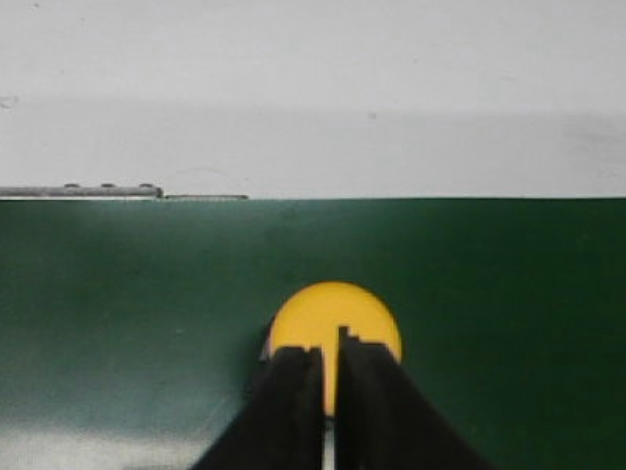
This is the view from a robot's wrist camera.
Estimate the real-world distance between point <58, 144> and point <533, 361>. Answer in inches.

9.4in

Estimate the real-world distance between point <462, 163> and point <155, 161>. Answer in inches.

6.2in

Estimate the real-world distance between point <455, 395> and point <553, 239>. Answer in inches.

3.1in

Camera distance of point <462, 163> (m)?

0.403m

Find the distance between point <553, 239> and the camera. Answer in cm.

32.0cm

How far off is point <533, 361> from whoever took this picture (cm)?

30.4cm

